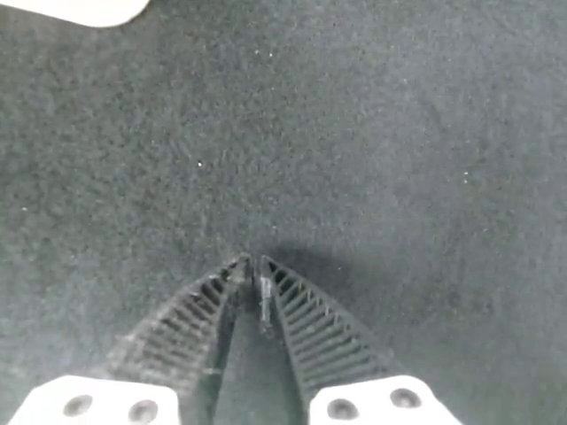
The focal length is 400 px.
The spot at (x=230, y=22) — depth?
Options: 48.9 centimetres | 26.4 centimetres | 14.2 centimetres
14.2 centimetres
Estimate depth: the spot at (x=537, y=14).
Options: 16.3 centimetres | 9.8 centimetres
16.3 centimetres
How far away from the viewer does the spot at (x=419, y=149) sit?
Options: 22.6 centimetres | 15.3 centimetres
15.3 centimetres
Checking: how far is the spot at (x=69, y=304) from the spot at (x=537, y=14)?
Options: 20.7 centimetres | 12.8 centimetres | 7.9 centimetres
20.7 centimetres
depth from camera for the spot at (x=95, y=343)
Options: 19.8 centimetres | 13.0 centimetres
13.0 centimetres
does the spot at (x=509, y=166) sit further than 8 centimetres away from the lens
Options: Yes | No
Yes
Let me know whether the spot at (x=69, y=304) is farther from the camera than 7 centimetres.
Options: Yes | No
Yes
